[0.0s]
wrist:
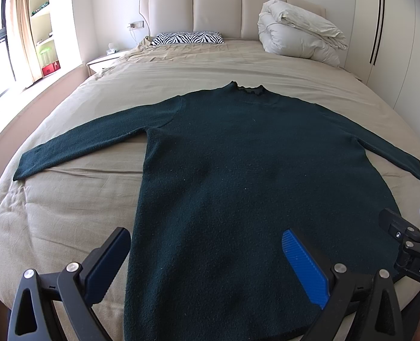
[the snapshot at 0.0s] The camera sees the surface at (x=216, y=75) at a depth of 592 millimeters.
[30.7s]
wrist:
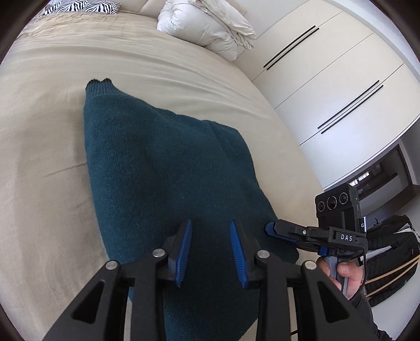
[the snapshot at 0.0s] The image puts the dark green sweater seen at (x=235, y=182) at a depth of 211 millimeters.
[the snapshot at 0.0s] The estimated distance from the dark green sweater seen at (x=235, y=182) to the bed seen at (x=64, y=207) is 251 millimeters.
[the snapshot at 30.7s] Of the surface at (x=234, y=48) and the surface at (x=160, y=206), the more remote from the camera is the surface at (x=234, y=48).
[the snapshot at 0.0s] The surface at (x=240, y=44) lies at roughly 1230 millimeters from the camera.
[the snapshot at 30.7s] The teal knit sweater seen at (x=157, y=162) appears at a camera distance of 127 millimeters.
